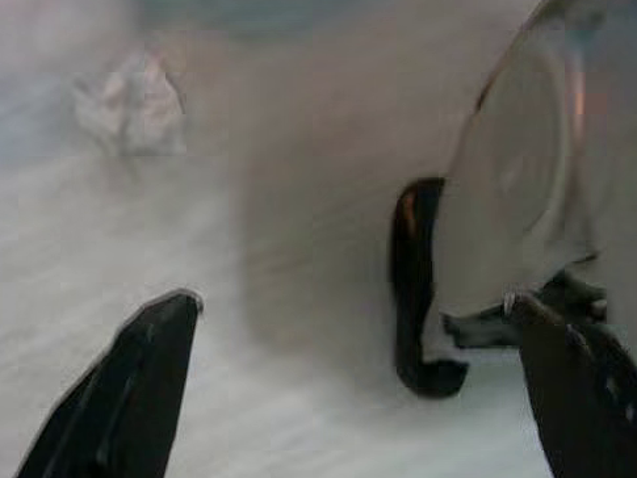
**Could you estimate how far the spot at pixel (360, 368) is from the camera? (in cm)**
~51.3 cm

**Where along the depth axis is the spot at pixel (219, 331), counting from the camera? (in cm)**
~49.3 cm

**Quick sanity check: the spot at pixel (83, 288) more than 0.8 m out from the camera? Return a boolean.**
false

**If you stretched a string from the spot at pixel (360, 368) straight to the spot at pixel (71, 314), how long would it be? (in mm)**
~268 mm

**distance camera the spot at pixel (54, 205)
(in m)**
~0.459 m

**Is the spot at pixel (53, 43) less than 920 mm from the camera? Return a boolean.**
true

